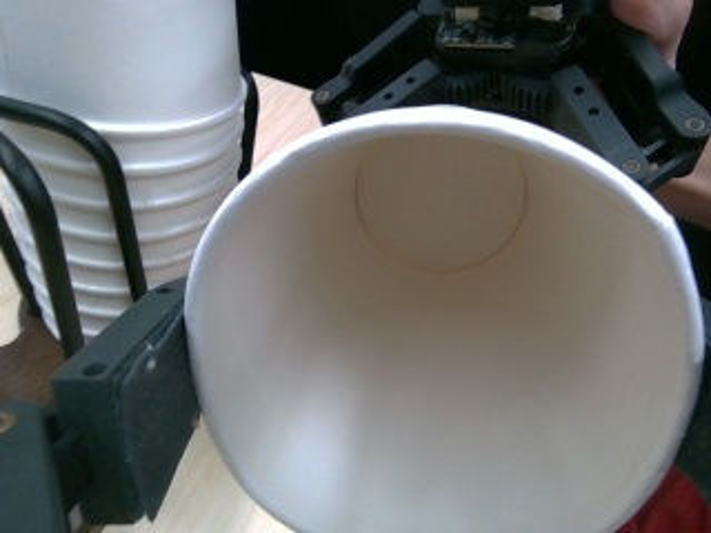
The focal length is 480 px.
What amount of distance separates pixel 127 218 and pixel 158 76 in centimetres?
4.8

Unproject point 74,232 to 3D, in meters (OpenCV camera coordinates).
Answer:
(-0.099, -0.012, 0.170)

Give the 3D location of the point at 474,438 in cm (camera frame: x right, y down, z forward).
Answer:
(2.4, 3.5, 9.7)

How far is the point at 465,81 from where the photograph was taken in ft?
0.552

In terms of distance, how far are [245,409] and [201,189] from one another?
0.114 meters

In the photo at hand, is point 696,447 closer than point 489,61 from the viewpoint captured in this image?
Yes

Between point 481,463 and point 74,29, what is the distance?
0.151 m

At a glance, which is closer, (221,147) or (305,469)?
(305,469)

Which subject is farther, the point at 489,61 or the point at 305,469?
the point at 489,61

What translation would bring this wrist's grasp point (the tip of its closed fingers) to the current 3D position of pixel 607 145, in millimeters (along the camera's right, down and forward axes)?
(65, -44, 33)

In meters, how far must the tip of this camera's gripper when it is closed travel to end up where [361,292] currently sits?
0.012

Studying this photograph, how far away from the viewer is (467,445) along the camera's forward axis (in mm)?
97

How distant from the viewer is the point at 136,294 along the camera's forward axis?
0.607 ft

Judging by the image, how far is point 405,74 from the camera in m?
0.174

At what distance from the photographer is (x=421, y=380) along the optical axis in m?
0.109

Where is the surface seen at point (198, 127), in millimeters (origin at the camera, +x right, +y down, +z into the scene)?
(-53, -47, 163)

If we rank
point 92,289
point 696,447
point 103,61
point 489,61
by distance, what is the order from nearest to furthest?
point 696,447 < point 103,61 < point 489,61 < point 92,289

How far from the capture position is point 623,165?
142 millimetres

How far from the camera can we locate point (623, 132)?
146mm

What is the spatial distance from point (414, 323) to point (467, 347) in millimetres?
15

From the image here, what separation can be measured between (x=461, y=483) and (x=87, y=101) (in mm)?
144

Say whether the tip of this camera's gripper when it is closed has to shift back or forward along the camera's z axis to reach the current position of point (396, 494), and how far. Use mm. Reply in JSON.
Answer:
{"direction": "back", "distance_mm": 20}

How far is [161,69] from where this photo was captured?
0.146 metres

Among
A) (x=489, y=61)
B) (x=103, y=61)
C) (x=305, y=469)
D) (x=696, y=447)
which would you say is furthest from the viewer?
(x=489, y=61)

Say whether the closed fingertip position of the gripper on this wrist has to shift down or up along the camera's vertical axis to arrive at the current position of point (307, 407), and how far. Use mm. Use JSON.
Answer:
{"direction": "down", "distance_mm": 22}

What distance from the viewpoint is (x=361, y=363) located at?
10.8cm

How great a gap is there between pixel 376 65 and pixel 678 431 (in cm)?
15.7
